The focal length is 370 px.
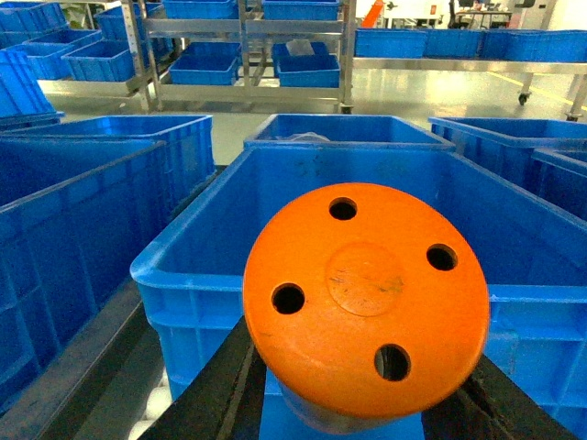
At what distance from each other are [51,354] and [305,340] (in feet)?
1.226

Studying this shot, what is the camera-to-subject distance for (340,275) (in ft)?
0.205

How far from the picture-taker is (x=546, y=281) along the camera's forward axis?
1.018ft

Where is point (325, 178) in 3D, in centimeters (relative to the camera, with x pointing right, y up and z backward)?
(3.9, 8.0, -59.2)

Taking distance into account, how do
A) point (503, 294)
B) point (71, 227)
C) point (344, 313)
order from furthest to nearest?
point (71, 227)
point (503, 294)
point (344, 313)

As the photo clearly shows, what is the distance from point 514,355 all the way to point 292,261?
0.580 feet

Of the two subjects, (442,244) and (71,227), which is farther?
(71,227)

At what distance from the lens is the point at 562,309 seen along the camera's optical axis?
0.617ft

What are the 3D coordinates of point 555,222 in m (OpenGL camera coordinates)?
(0.211, 0.005, -0.305)

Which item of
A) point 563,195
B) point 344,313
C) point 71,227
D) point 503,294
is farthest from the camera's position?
point 563,195

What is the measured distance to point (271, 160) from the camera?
57.9 cm

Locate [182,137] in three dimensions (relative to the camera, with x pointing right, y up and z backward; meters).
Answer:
(-0.251, 0.194, -0.786)

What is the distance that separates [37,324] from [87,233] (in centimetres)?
10.7

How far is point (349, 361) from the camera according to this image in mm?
63

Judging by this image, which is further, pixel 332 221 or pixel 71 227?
pixel 71 227

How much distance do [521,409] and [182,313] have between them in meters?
0.169

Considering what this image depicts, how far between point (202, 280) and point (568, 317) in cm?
19.0

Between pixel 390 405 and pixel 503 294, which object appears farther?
pixel 503 294

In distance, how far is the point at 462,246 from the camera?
69 millimetres

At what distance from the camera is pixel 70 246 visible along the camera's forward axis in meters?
0.368

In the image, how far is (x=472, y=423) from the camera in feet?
0.213

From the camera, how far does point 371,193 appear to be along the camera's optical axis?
0.235 feet
